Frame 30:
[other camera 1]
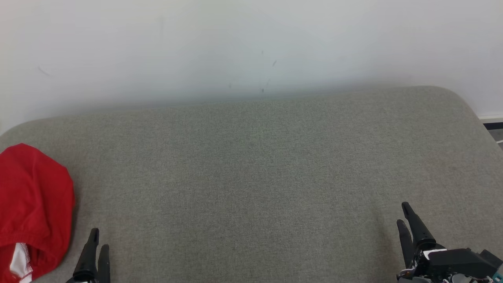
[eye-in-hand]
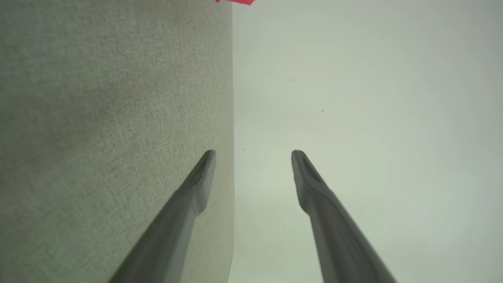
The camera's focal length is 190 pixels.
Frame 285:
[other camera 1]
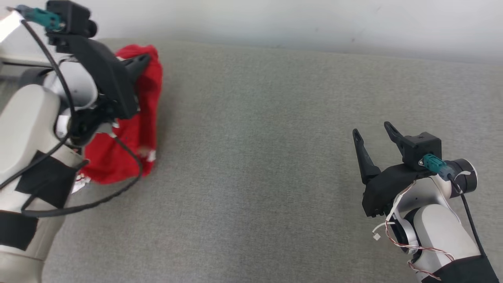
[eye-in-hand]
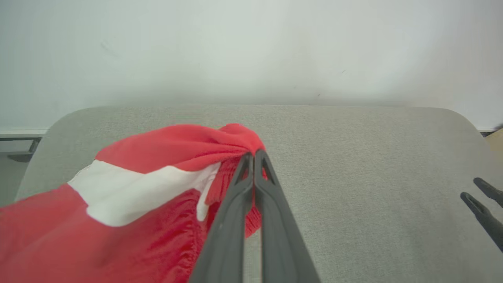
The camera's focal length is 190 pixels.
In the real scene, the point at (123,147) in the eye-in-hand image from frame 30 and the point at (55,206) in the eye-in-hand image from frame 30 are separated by 43 mm, point to point.
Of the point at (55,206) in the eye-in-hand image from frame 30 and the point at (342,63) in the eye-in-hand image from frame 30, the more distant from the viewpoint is the point at (342,63) in the eye-in-hand image from frame 30.
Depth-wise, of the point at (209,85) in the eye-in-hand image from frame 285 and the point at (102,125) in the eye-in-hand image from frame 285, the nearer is the point at (102,125) in the eye-in-hand image from frame 285.
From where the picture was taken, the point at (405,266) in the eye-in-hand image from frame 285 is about 257 mm away.
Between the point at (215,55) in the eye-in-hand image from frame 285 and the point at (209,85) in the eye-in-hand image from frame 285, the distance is 94 mm.
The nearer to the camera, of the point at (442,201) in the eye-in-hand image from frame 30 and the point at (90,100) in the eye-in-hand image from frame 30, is the point at (90,100) in the eye-in-hand image from frame 30.
